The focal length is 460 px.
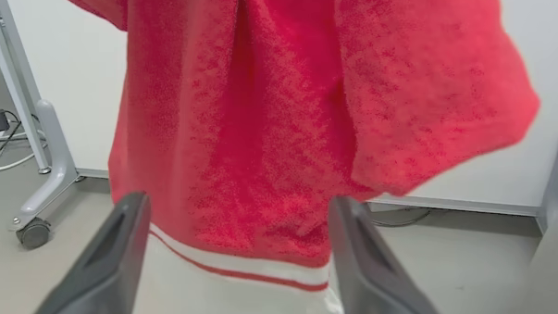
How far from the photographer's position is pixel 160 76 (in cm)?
14.0

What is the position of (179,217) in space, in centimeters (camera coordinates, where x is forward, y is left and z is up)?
(14.7, 3.3, -2.0)

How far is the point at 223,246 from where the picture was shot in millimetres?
149

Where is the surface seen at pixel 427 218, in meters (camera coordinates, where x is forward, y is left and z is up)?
(0.902, -0.287, -0.120)

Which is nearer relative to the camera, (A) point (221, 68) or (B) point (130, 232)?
(B) point (130, 232)

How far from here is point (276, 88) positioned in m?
0.129

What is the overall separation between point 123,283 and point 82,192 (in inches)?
41.06

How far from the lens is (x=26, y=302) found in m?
0.740

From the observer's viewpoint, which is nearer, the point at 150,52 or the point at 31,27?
the point at 150,52

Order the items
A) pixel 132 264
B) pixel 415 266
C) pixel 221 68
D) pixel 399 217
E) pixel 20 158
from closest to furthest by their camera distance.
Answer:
pixel 132 264 < pixel 221 68 < pixel 415 266 < pixel 399 217 < pixel 20 158

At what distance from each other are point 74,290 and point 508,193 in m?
0.824

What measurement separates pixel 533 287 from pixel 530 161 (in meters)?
0.303

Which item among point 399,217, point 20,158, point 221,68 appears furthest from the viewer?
point 20,158

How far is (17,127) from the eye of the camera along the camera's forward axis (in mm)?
1344

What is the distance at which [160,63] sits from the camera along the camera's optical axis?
13.8 cm

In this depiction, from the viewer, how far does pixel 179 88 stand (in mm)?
137

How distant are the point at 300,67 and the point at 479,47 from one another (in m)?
0.046

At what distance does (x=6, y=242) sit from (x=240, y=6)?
964 millimetres

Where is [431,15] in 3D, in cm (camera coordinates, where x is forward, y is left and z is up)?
(10.2, -3.3, 3.0)

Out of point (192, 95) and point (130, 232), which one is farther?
point (192, 95)

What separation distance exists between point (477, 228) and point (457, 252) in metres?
0.081

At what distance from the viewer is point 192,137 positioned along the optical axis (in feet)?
0.444

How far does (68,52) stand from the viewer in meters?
0.828
